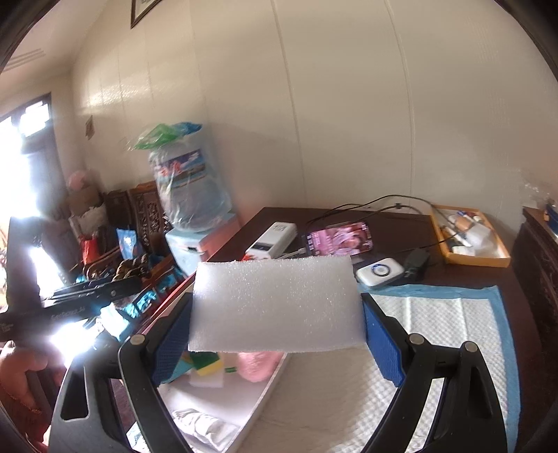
### Pixel x=409, y=282: how much farther than pixel x=331, y=261?
10.1 in

### What distance is pixel x=272, y=246 from the camera at?
20.2 in

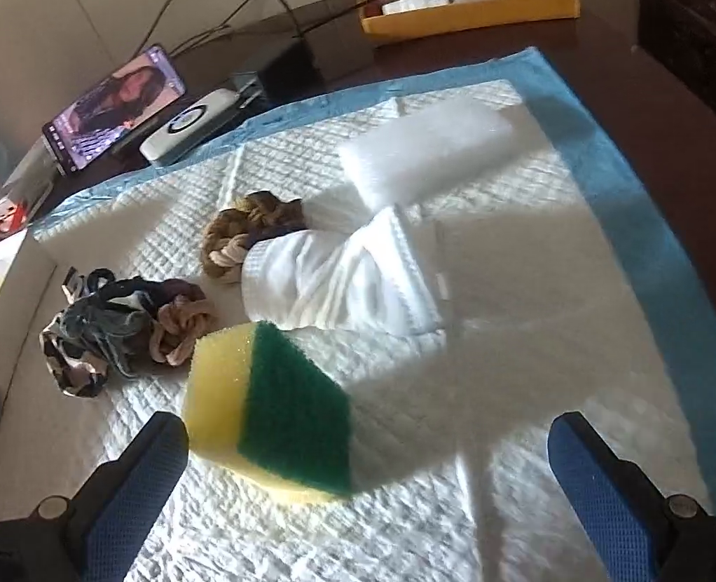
### Pixel x=405, y=107: how much farther than pixel x=256, y=447?
6.6 in

### What distance is pixel x=421, y=219 from the camera at?
8.3 in

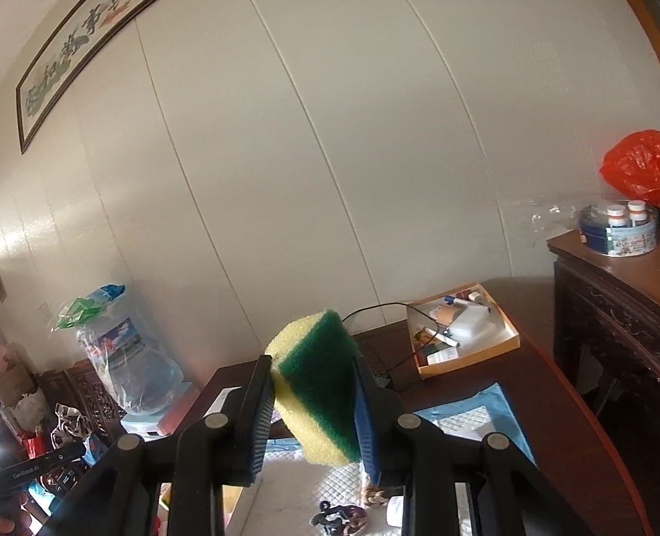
### Pixel x=89, y=237: how much farther than pixel x=374, y=210?
5.9 in

### What distance is pixel x=254, y=318 from the camera at?
34.8 in

